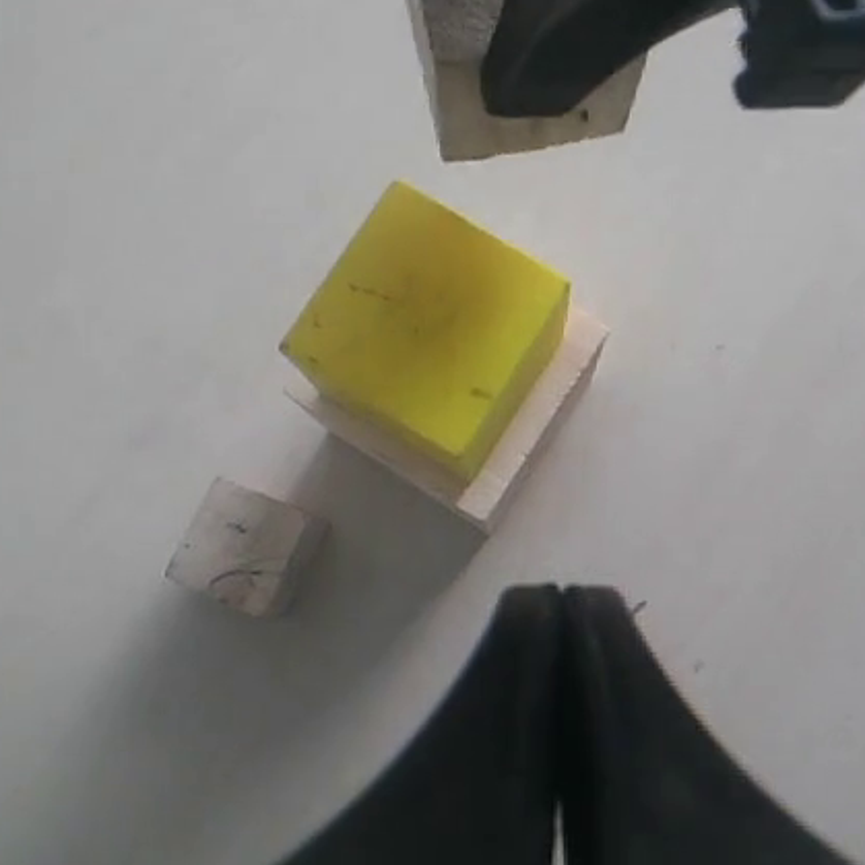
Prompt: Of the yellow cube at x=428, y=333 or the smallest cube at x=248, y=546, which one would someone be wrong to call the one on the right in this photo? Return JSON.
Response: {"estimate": "the smallest cube"}

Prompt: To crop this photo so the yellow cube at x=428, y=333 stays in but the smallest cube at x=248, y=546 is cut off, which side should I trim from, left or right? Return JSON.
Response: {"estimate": "left"}

